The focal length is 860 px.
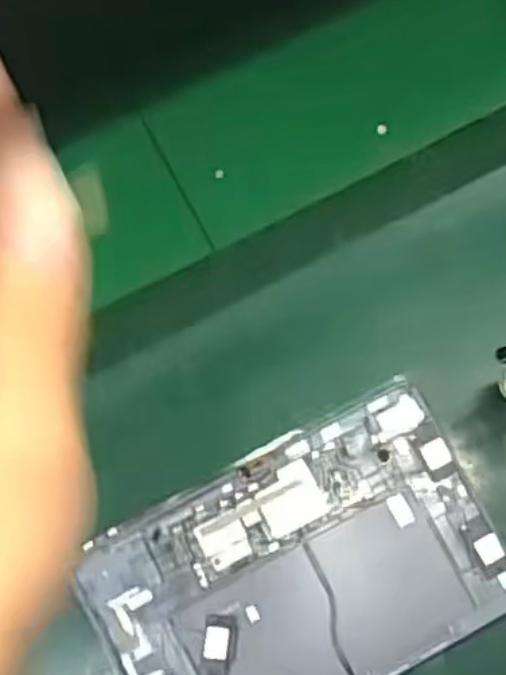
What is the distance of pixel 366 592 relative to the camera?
544 millimetres

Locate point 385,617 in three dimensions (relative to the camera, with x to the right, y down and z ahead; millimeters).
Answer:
(85, 183, 537)

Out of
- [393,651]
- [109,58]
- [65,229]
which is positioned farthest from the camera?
[109,58]

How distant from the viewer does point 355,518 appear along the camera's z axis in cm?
55.4

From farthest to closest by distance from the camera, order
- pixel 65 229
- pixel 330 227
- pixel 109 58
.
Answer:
pixel 109 58
pixel 330 227
pixel 65 229

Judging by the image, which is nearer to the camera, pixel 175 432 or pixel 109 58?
pixel 175 432

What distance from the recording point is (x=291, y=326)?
1.995 feet

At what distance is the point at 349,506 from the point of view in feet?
1.824

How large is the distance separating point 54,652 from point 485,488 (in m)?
0.310

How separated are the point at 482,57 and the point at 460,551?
1.222ft

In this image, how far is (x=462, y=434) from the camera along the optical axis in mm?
590

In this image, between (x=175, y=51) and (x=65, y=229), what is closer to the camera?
(x=65, y=229)

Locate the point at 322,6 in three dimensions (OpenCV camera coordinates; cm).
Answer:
(6.6, -29.3, 81.5)

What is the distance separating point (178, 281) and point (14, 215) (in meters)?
0.399

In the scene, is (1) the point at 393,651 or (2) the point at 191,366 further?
(2) the point at 191,366

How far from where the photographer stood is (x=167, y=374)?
60.4 centimetres

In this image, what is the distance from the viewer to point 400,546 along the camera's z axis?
1.792 feet

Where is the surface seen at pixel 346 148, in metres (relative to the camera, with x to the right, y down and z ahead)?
(0.073, -0.140, 0.668)

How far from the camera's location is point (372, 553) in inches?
21.58

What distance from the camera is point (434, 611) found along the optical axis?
0.532 metres

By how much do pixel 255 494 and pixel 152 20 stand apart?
1.458ft

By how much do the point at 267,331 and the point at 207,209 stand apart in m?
0.112

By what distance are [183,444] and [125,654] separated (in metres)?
0.145
